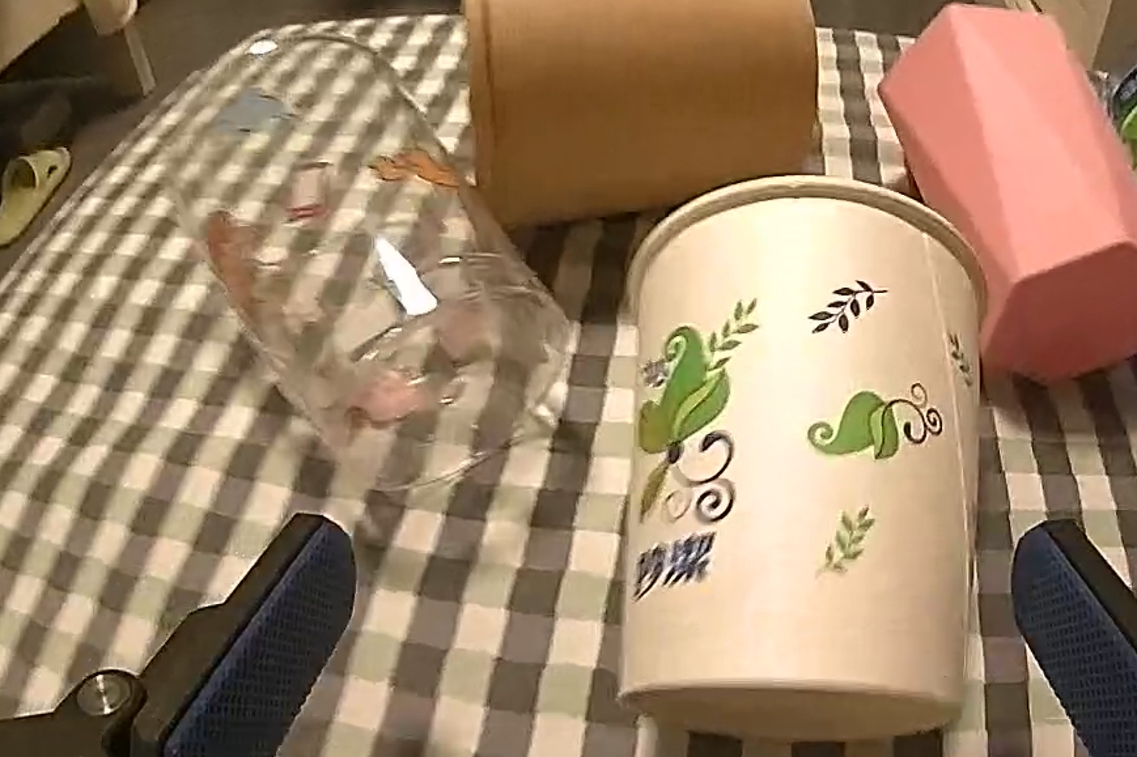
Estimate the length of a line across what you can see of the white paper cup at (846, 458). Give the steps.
True size ~ 5.4 cm
Opposite edges: (634, 455), (975, 461)
Apparent size = sqrt((975 - 634)**2 + (461 - 455)**2) = 341 px
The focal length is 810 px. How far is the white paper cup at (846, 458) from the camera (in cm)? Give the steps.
Distance from the camera = focal length * true size / apparent size = 810 * 5.4 / 341 = 12.8 cm
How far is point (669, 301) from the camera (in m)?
0.137
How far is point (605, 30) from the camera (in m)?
0.182
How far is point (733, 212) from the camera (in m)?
0.137
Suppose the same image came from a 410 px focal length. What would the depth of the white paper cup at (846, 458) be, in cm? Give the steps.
Distance from the camera = focal length * true size / apparent size = 410 * 5.4 / 341 = 6.5 cm
